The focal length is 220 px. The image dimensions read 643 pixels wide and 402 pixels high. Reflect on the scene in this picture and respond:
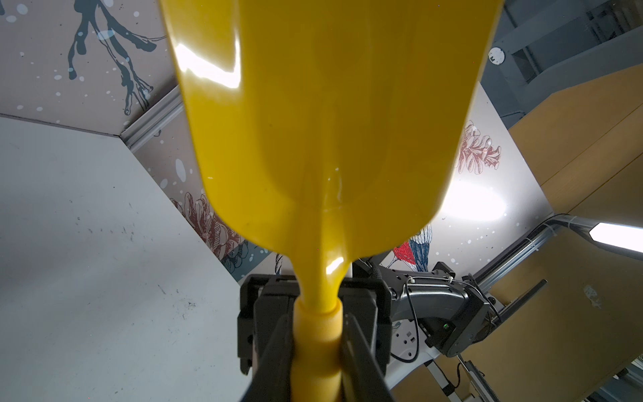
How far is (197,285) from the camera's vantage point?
1.660ft

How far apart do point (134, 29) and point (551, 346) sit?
5.028 feet

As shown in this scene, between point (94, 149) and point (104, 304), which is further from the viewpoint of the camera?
point (94, 149)

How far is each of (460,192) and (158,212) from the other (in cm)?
88.7

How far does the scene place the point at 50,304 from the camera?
0.273 m

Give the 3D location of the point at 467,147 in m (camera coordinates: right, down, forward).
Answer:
(0.488, -0.150, 0.734)

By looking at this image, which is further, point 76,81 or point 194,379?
point 76,81

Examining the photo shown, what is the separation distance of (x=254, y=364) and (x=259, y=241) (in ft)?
0.379

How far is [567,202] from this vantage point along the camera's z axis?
2.873 feet

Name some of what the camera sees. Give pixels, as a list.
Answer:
- shovel (330, 121)

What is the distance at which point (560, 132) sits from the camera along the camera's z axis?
1153mm

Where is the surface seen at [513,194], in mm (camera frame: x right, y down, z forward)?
(660, -5, 758)

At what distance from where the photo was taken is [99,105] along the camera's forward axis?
0.542 m

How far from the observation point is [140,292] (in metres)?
0.383

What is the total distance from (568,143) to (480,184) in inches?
27.58

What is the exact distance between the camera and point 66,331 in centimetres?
27.1

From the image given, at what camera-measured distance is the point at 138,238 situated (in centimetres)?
45.2

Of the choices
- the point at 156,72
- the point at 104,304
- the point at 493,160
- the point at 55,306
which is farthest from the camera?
the point at 493,160
